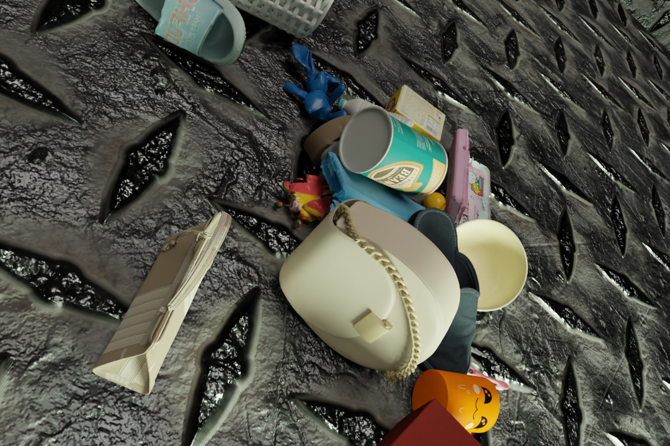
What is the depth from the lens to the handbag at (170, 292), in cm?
58.1
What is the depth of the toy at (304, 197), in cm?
84.7
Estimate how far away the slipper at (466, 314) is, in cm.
84.3
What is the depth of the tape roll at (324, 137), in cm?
89.8
